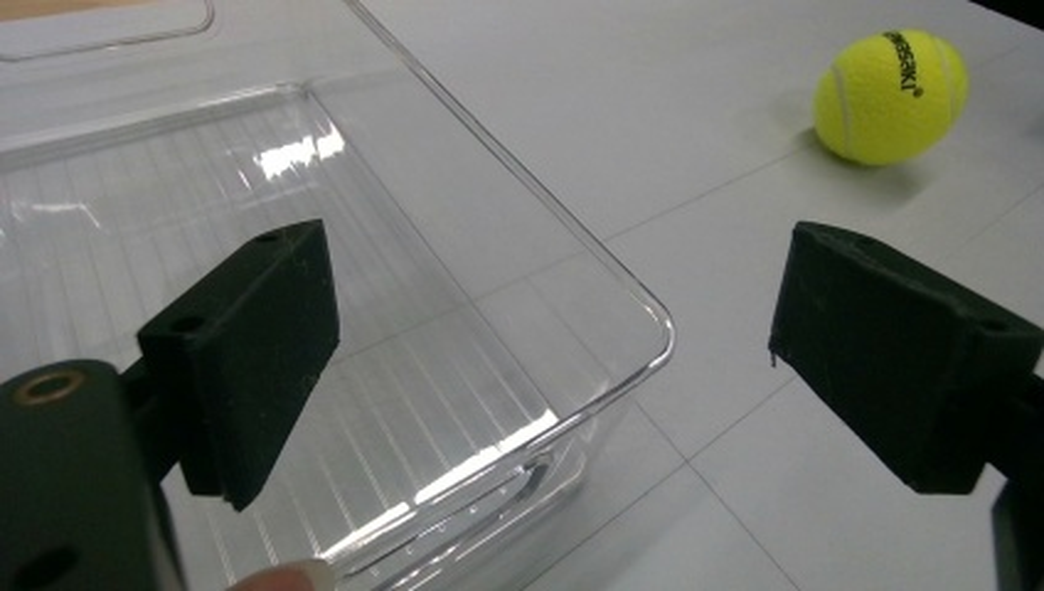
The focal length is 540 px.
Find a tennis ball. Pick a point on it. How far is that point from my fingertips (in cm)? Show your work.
Where the fingertips would meet: pixel (545, 272), depth ~ 10.8 cm
Tennis ball: pixel (892, 82), depth ~ 25.5 cm
Ahead = object depth - fingertip depth = 25.5 - 10.8 = 14.7 cm
Right of the fingertips ~ 17.3 cm
Down from the fingertips ~ -9.8 cm
Total distance = sqrt(ahead**2 + right**2 + down**2) = sqrt(14.7**2 + 17.3**2 + (-9.8)**2) = 24.7 cm
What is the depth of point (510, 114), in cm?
29.1
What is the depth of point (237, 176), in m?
0.23
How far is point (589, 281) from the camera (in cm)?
21.9
